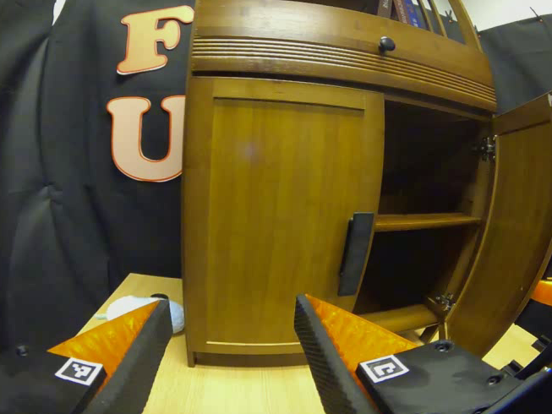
### From where this photo was taken, how far away is the shoe cabinet at column 341, row 53?
A) 18.2 centimeters
B) 9.1 centimeters
A) 18.2 centimeters

### Say which is more distant from the camera: the spot at column 306, row 312 or the spot at column 338, row 135.
A) the spot at column 306, row 312
B) the spot at column 338, row 135
B) the spot at column 338, row 135

### At what distance from the camera does the small dark knob at column 386, row 45 appear?
A) 12.4 centimeters
B) 24.5 centimeters
C) 17.4 centimeters
C) 17.4 centimeters

### Estimate the distance between the camera and the spot at column 187, row 165.
A) 18.5 centimeters
B) 8.8 centimeters
C) 4.2 centimeters
A) 18.5 centimeters

